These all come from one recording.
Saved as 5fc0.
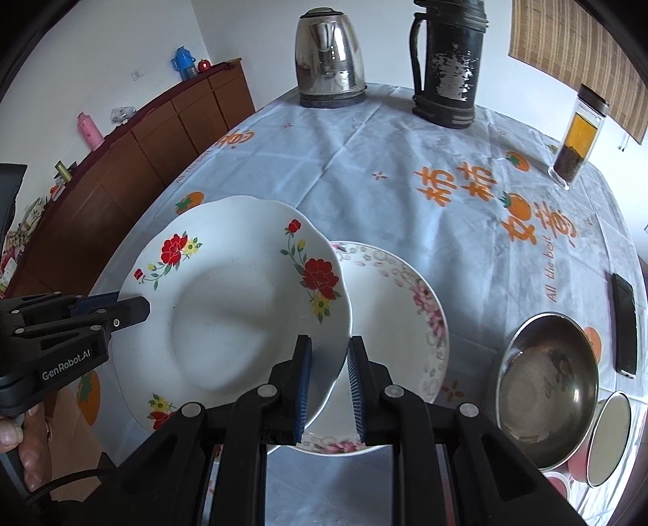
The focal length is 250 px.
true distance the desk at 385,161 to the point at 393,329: 26 cm
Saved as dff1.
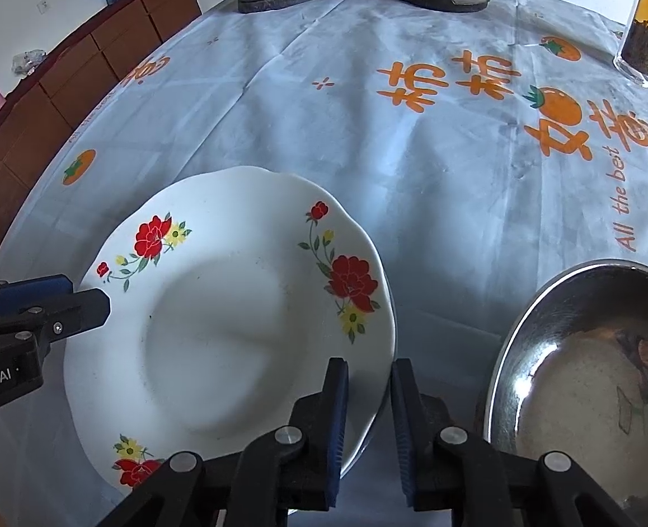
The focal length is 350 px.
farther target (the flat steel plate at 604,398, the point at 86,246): the point at 86,246
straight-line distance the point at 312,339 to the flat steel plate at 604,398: 14 cm
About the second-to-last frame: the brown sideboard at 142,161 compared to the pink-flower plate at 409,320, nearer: the pink-flower plate
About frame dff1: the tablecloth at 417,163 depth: 22 cm
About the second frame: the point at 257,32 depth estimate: 38 cm
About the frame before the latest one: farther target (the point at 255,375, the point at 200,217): the point at 200,217
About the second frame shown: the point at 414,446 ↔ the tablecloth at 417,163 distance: 19 cm
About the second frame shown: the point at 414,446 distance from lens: 7 cm
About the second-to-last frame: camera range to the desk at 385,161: 34 cm
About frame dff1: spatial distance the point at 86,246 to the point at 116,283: 12 cm
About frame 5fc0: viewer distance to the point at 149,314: 16 cm
